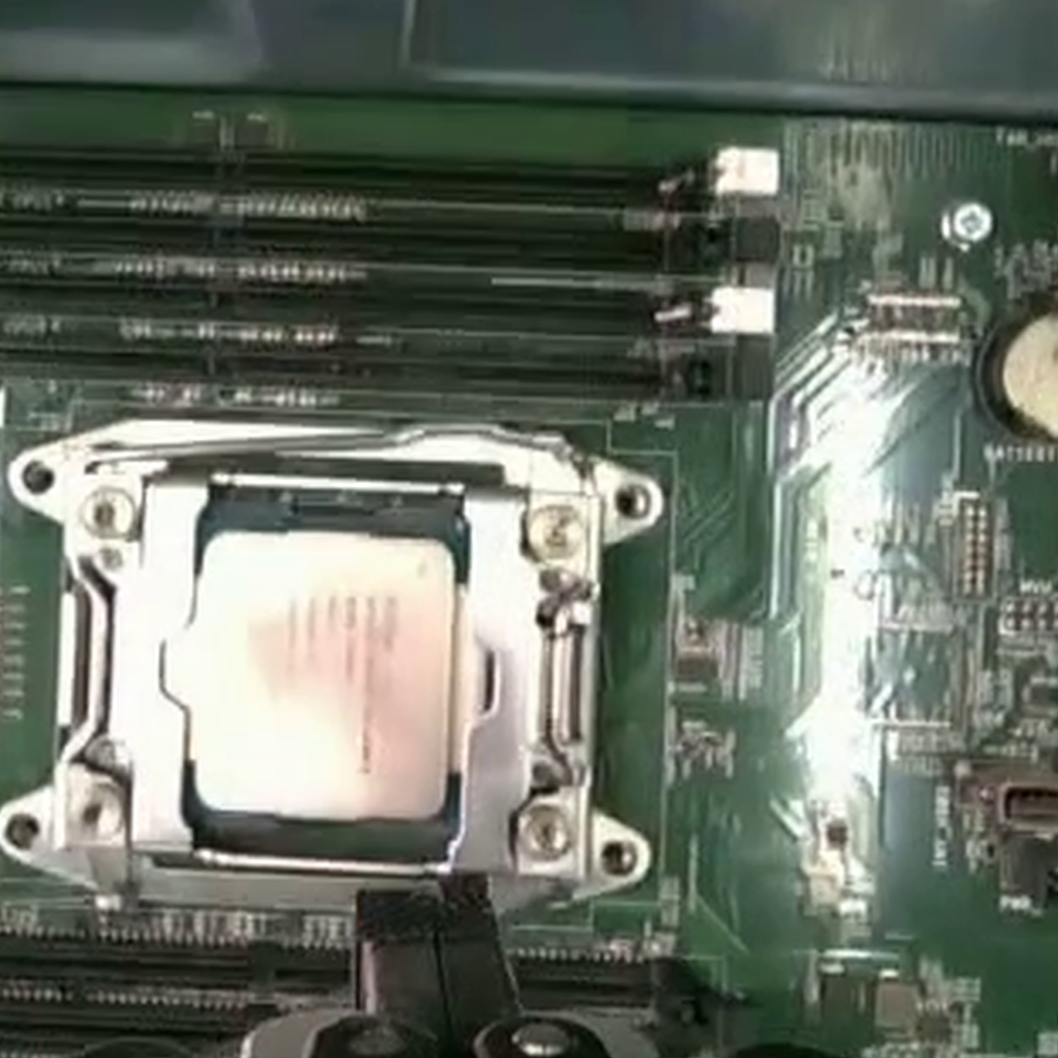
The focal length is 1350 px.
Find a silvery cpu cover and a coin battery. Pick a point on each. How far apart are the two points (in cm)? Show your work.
Silvery cpu cover: pixel (540, 686), depth ≈ 20.6 cm
Coin battery: pixel (1056, 371), depth ≈ 20.8 cm
Gap in the image plane ≈ 9.4 cm
Depth gap = 20.8 - 20.6 = 0.2 cm
Total distance = sqrt(gap in the image plane^2 + depth gap^2) = sqrt(9.4^2 + 0.2^2) = 9.4 cm
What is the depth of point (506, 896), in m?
0.209
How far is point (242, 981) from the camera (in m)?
0.209
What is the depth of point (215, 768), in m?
0.205
